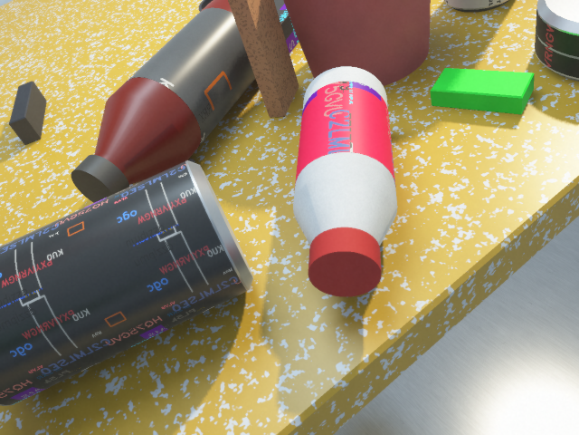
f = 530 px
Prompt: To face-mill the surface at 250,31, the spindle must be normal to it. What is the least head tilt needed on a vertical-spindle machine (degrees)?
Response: 90°

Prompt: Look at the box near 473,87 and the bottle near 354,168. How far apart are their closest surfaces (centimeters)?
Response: 3.1 cm

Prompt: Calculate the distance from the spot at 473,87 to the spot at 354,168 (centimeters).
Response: 12.0 cm

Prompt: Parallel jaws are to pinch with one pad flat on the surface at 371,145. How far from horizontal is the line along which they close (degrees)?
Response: 48°

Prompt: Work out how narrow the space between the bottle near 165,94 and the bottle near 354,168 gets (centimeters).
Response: 6.3 cm

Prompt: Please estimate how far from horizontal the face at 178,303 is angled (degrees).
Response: 88°

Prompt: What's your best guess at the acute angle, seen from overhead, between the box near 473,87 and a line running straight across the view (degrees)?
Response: 32°

